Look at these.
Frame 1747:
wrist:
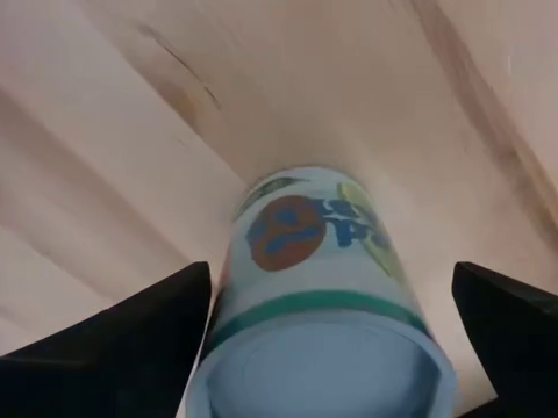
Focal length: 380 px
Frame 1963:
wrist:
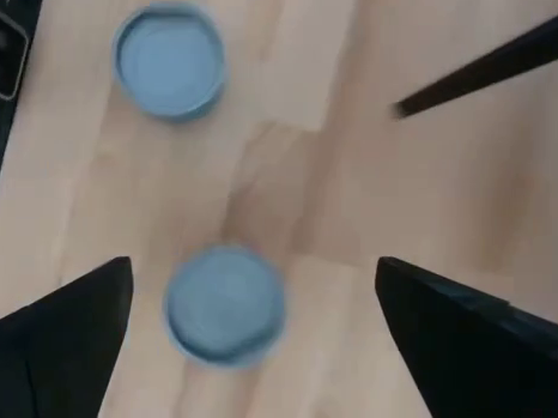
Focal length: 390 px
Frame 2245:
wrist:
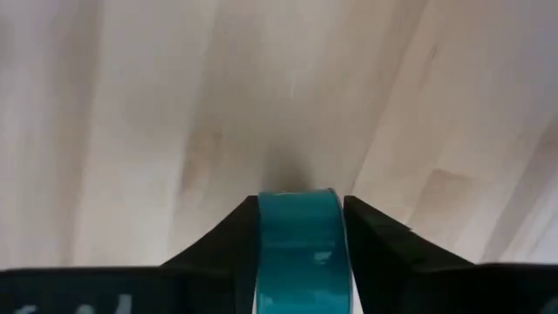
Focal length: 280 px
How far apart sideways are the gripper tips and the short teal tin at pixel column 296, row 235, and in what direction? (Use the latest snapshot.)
left by 0.004m
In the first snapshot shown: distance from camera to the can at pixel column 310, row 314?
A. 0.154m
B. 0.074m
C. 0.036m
B. 0.074m
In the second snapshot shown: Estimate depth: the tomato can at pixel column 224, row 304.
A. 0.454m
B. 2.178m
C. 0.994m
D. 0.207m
D. 0.207m
